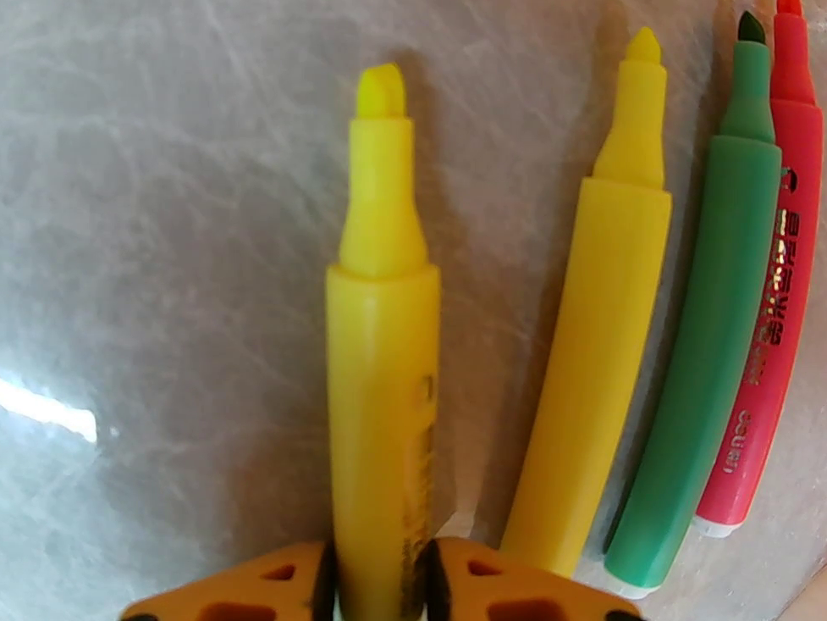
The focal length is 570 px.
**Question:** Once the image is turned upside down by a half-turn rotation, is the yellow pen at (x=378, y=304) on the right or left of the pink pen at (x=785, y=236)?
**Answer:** right

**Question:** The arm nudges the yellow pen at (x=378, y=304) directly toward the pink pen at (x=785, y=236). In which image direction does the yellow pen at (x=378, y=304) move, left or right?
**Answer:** right

